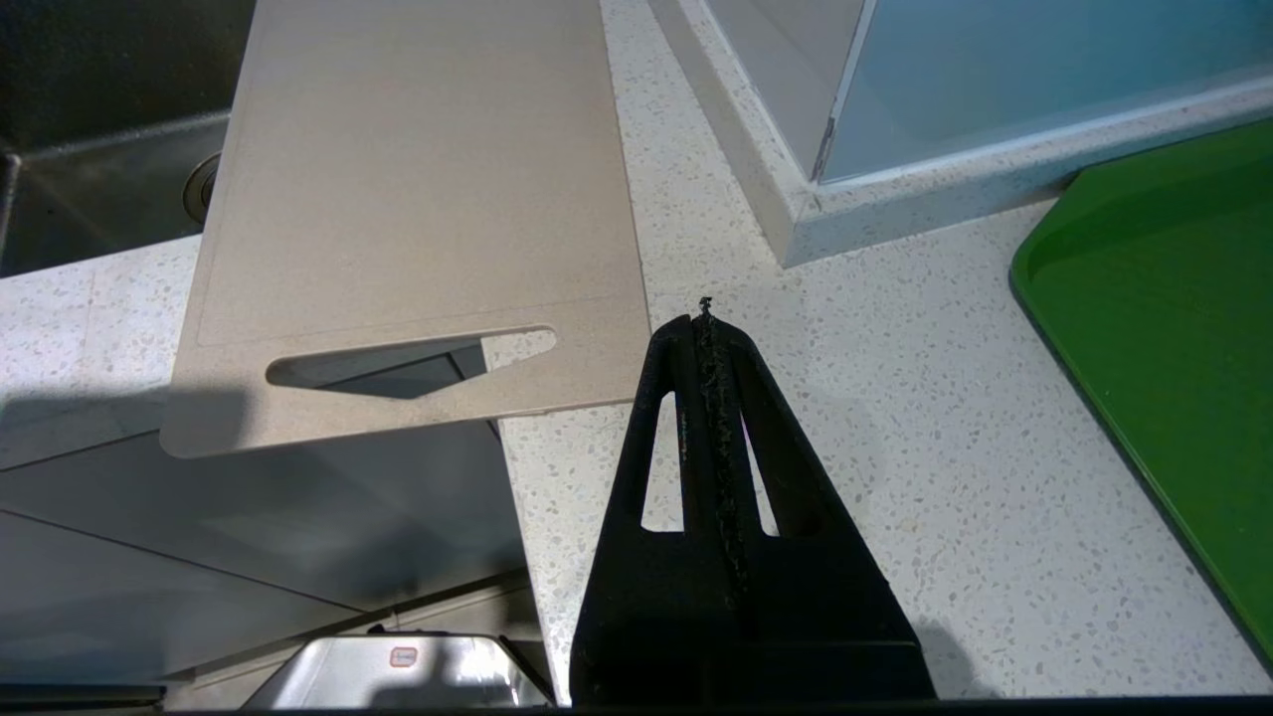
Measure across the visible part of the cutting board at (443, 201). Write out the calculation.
Actual size ≈ 25.5 cm
Edge pixels: (204, 232), (626, 178)
Apparent size = √((626 − 204)² + (232 − 178)²) = 425 px
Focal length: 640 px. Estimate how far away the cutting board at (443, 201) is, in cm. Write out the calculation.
Depth = focal length × actual size / apparent size = 640 × 25.5 / 425 = 38.4 cm
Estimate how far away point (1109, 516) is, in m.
0.294
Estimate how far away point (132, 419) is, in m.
0.348
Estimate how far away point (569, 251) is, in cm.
36.6
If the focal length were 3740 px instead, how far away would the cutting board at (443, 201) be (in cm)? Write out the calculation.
Depth = focal length × actual size / apparent size = 3740 × 25.5 / 425 = 224.4 cm
